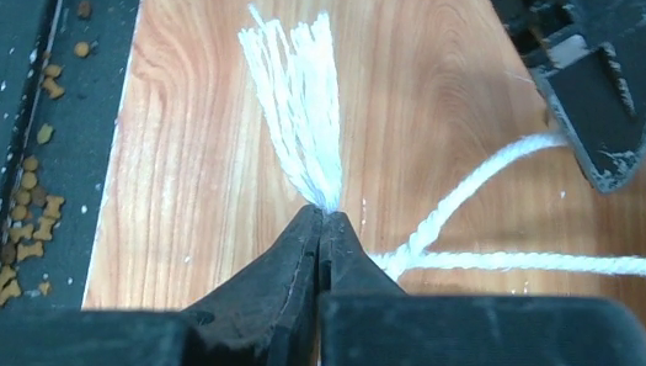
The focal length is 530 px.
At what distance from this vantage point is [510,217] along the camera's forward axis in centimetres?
28.0

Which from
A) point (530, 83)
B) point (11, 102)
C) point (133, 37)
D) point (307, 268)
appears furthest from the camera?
point (530, 83)

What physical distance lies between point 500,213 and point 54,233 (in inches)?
8.53

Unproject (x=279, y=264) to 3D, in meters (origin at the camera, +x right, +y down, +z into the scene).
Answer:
(-0.008, 0.015, 0.101)

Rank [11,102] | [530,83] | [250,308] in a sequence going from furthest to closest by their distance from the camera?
[530,83], [11,102], [250,308]

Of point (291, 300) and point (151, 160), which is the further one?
point (151, 160)

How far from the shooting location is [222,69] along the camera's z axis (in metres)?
0.25

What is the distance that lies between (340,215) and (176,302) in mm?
120

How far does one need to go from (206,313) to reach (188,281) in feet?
0.52

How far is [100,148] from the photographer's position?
25.0cm

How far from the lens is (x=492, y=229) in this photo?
276mm

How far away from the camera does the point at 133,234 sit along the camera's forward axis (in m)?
0.23

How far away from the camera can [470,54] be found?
296 millimetres

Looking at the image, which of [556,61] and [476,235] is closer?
[556,61]

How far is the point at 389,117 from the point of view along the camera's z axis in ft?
0.90

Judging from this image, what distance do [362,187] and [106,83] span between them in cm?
13.4

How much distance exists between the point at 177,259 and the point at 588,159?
0.17m

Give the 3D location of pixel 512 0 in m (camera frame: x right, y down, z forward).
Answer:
(0.062, -0.060, 0.167)

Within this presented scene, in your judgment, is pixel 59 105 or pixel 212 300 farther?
pixel 59 105

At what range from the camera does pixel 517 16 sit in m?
0.16

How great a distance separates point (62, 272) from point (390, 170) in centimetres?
15.8

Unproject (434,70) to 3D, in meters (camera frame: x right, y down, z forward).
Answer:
(0.062, -0.062, 0.287)

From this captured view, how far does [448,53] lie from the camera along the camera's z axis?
0.29 m
